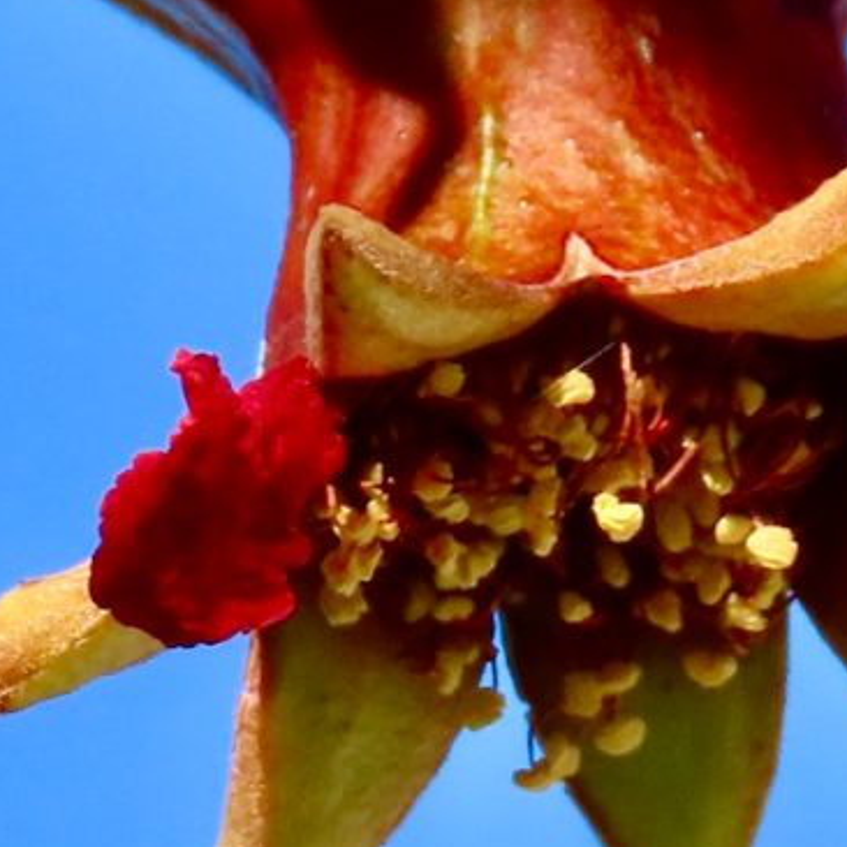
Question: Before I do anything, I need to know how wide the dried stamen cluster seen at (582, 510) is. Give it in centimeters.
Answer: 1.9cm

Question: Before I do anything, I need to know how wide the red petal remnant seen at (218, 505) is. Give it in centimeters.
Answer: 0.7cm

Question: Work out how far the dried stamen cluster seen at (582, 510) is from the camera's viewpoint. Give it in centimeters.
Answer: 18.8cm

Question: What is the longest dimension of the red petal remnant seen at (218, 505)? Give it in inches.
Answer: 0.4in

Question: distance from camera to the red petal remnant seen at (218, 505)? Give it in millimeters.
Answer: 175mm

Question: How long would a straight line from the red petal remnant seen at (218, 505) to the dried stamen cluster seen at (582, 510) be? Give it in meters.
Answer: 0.018m

